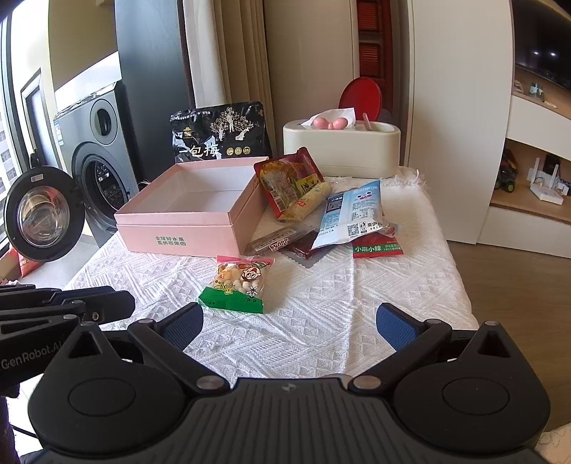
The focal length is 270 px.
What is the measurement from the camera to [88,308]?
0.116 m

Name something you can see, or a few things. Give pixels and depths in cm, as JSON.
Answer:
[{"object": "tablecloth", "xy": [357, 303], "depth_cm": 26.6}]

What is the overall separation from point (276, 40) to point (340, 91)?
0.945 feet

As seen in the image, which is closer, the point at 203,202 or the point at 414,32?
the point at 203,202

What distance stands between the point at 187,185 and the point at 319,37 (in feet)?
2.234

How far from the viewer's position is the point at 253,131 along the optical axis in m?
0.524

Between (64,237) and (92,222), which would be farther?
(92,222)

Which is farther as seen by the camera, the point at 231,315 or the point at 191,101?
the point at 191,101

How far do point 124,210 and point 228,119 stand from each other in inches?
11.81

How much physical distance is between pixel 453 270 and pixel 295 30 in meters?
0.869

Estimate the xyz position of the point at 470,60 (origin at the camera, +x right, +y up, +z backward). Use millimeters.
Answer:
(681, 679, -644)

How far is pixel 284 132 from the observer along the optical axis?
50.9 cm

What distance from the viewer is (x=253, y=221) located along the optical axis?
0.374 metres

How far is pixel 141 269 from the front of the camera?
33.2 cm

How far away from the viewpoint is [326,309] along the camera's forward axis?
0.263 meters

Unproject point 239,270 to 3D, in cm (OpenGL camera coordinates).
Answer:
(-5.5, -3.1, -29.3)

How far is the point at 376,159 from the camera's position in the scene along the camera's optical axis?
1.585 ft

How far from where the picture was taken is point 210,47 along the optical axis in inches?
19.08
